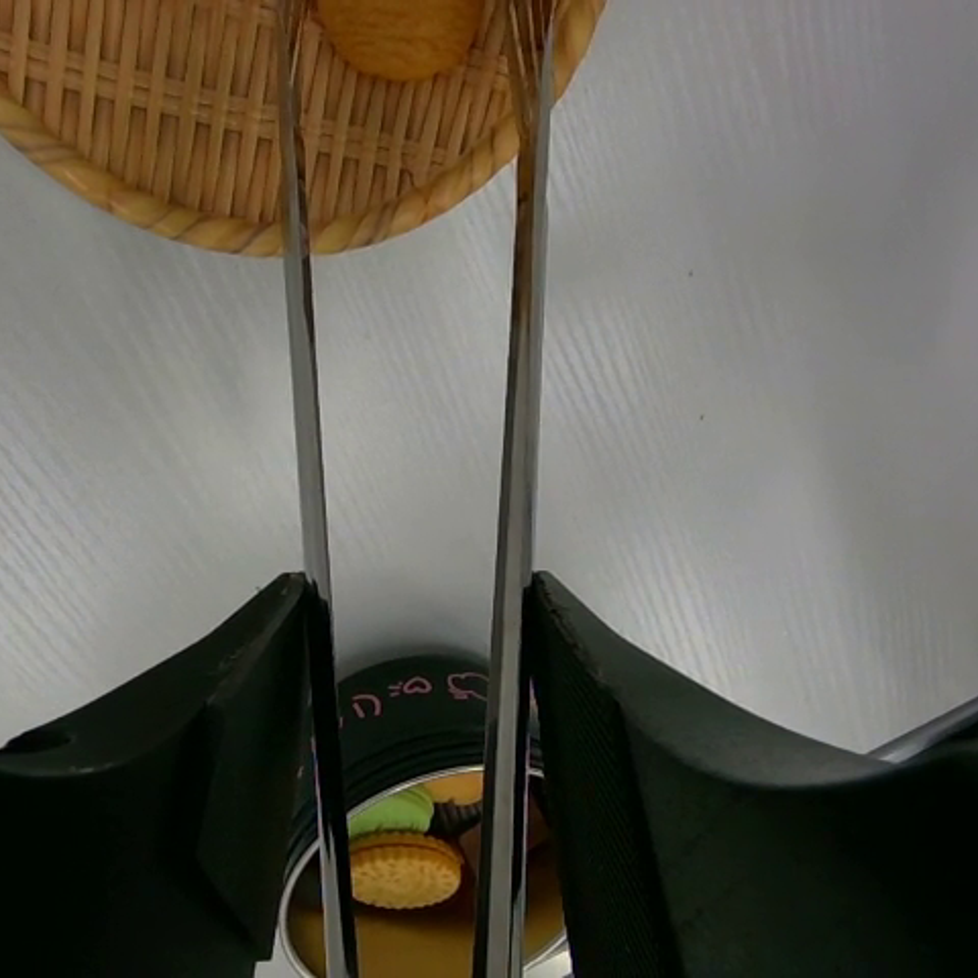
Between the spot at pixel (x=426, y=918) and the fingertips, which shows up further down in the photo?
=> The spot at pixel (x=426, y=918) is further down in the photo.
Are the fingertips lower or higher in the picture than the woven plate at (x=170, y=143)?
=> The fingertips are lower in the picture.
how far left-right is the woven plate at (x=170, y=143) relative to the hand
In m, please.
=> Close to 0.06 m left.
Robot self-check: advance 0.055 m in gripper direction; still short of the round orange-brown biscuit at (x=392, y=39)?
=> yep
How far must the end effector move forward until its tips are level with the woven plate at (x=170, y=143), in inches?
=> Approximately 5 in.
